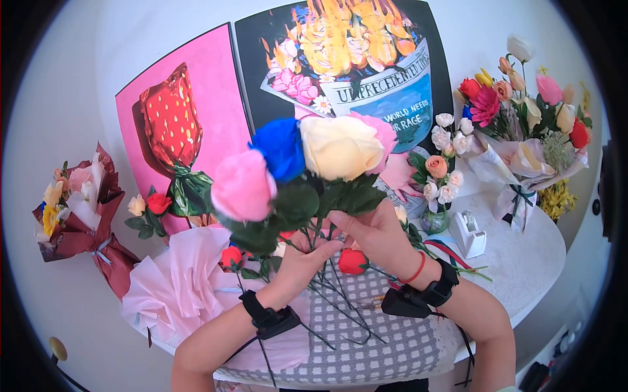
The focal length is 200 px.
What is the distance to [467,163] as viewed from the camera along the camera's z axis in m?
0.347

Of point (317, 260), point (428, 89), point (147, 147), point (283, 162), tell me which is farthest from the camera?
point (147, 147)

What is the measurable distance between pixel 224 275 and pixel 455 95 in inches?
27.54

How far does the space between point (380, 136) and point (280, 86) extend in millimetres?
296

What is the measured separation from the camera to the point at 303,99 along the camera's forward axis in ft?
1.247

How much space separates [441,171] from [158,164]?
0.687 meters

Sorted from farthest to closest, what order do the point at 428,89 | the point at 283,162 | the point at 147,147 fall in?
the point at 147,147
the point at 428,89
the point at 283,162

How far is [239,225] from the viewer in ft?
0.626

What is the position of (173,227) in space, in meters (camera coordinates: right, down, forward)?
(-0.426, 0.113, 0.517)

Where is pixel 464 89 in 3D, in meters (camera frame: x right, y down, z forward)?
(0.338, -0.224, 0.297)

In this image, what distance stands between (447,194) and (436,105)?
19.7 cm

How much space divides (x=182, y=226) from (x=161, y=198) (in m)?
0.121

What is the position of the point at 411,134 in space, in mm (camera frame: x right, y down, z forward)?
(221, -125, 387)

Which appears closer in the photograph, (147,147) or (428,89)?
(428,89)

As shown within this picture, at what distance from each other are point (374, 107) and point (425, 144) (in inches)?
5.66

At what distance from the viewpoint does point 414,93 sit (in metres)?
0.348

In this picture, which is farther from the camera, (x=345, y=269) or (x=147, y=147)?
(x=147, y=147)

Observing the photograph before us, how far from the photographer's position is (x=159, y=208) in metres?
0.435

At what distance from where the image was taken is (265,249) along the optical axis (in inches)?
8.03

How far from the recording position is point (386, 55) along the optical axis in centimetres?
32.3

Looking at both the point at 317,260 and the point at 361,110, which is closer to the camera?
the point at 317,260

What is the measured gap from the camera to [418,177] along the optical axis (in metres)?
0.368

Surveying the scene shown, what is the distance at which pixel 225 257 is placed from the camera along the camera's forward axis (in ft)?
1.344
